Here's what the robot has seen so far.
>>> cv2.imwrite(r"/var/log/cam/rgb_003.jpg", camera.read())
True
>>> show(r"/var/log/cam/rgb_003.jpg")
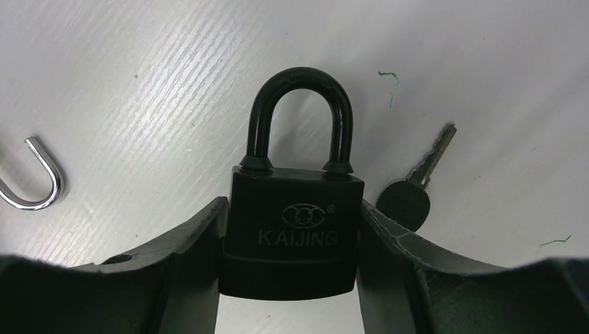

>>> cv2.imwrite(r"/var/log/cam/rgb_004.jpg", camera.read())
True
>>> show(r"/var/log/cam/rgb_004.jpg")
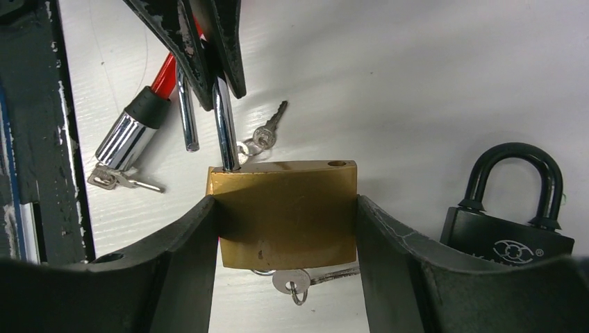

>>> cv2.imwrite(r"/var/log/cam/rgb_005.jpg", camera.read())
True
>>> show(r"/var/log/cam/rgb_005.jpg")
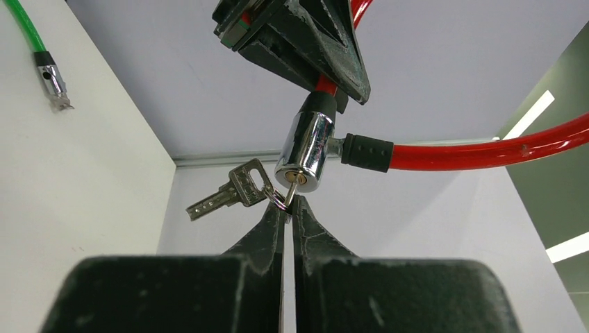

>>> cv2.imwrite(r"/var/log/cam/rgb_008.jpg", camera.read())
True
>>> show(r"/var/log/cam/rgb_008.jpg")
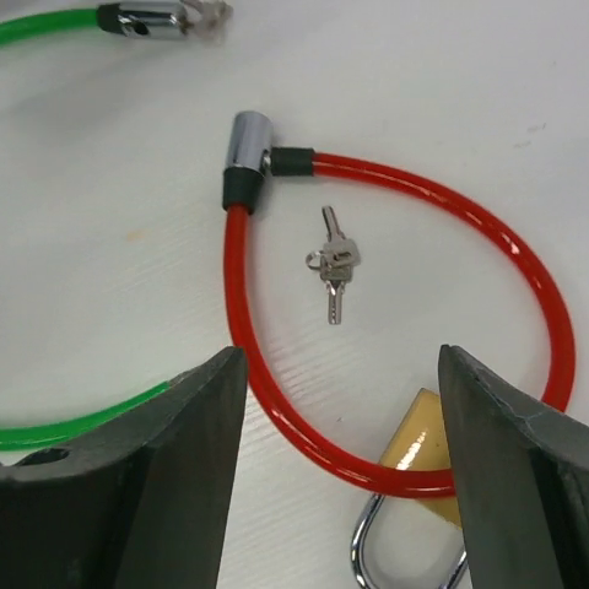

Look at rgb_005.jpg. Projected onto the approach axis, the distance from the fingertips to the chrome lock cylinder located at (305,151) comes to 2 centimetres.
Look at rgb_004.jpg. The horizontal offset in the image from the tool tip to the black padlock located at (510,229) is 11 centimetres to the right.
